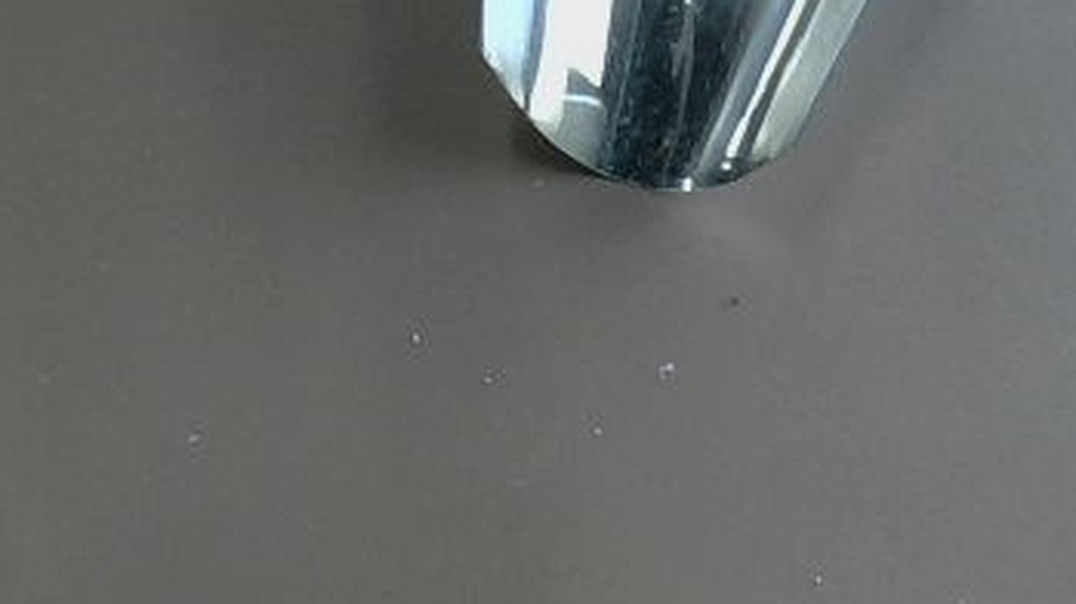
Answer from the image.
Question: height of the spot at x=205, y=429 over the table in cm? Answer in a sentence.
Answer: It's 0.0 cm up.

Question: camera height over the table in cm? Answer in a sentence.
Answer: It's 31.7 cm up.

